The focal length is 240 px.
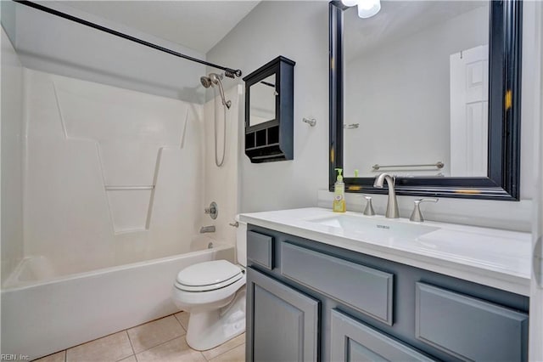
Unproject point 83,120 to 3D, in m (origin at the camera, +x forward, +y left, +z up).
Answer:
(2.09, 1.60, 0.52)

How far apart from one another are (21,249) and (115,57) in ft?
5.85

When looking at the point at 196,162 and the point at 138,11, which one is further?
the point at 196,162

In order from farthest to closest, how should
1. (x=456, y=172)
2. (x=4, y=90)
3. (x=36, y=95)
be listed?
(x=36, y=95)
(x=4, y=90)
(x=456, y=172)

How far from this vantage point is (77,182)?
2.03m

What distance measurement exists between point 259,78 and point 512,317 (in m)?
1.75

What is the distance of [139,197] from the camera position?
2363 mm

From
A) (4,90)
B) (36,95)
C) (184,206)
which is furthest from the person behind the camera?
(184,206)

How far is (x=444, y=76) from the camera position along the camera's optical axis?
103 centimetres

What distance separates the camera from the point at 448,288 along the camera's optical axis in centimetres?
55

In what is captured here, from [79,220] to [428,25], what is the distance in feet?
8.77

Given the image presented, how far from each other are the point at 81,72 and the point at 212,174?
144 cm

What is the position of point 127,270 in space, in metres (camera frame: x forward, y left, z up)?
(1.67, 0.98, -0.61)

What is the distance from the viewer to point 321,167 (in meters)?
1.48

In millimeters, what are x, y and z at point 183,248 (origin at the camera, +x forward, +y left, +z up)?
(2564, 919, -706)

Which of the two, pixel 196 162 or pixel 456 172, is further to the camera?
pixel 196 162

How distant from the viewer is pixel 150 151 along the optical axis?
7.98ft

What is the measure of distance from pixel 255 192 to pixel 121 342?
133cm

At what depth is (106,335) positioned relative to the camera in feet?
5.31

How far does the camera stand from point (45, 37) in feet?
6.57

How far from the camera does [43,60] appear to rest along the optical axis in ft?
6.51

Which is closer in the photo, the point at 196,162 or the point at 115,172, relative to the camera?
the point at 115,172

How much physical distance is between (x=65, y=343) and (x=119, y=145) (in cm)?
153
